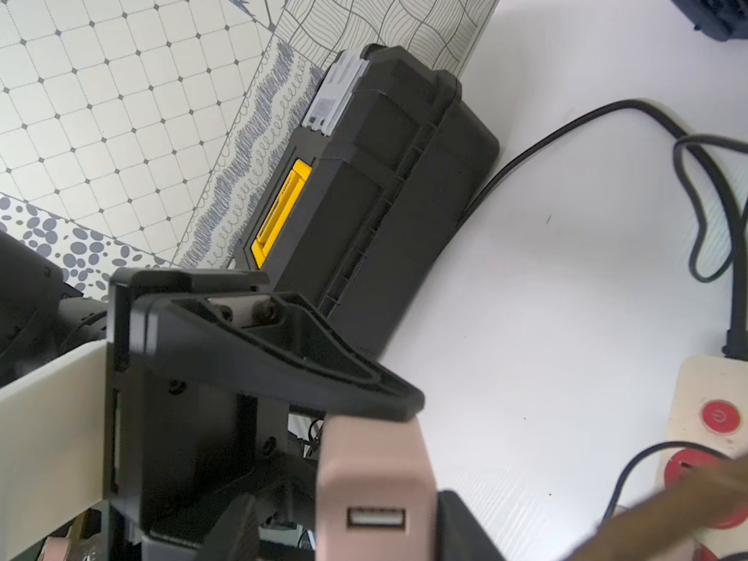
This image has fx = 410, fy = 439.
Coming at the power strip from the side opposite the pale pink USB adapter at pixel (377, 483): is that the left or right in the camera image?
right

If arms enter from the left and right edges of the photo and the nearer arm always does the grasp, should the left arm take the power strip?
no

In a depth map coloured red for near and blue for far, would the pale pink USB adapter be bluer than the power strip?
no

